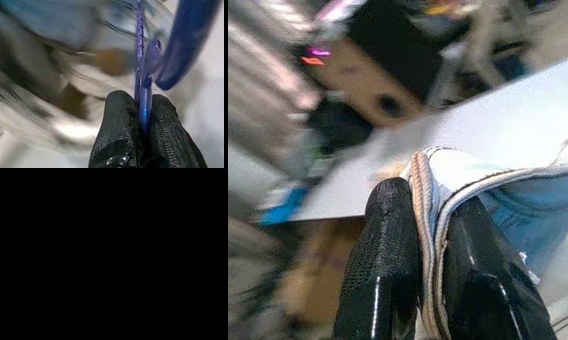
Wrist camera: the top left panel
### the depth at the point at [140, 159]?
about 6.3 centimetres

### What's the depth of the point at [154, 112] in this frame?
about 7.4 centimetres

### Calculate the distance from the point at [154, 112] to the point at [122, 131].
about 1.7 centimetres

### how about the point at [122, 131], is it farther than 4 centimetres from the camera
Answer yes or no.
yes

### depth from camera for the point at [121, 121]
about 6.7 centimetres

### What's the depth to the point at [188, 143]?
about 6.3 centimetres

